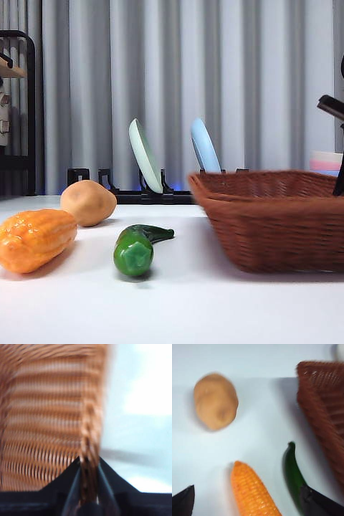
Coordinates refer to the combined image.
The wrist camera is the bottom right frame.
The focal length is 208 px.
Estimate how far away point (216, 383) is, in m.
0.291
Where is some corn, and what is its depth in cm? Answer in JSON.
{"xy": [260, 513], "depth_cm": 23.6}
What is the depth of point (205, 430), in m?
0.329
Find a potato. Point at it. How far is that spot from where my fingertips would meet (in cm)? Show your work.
Where the fingertips would meet: pixel (247, 491), depth ≈ 13.3 cm
Potato: pixel (216, 400), depth ≈ 28.3 cm
Ahead = object depth − fingertip depth = 28.3 − 13.3 = 15.0 cm
Right of the fingertips ≈ -4.2 cm
Down from the fingertips ≈ -9.4 cm
Straight-line distance = √(ahead² + right² + down²) = √(15.0² + (-4.2)² + (-9.4)²) = 18.2 cm
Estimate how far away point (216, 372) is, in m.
0.394
